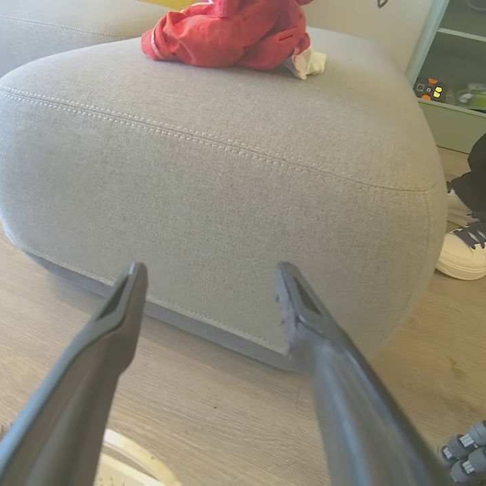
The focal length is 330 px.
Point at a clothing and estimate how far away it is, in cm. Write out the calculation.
Position in the image: (223, 33)
Endpoints: (142, 35), (308, 35)
Span in pixels = 308 - 142 = 166 px
Actual span ≈ 20.1 cm
Distance = focal length × actual span / span in pixels = 330 × 20.1 / 166 = 40.0 cm
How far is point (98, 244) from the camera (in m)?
0.409
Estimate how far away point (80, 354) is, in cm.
7.4
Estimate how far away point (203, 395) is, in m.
0.460
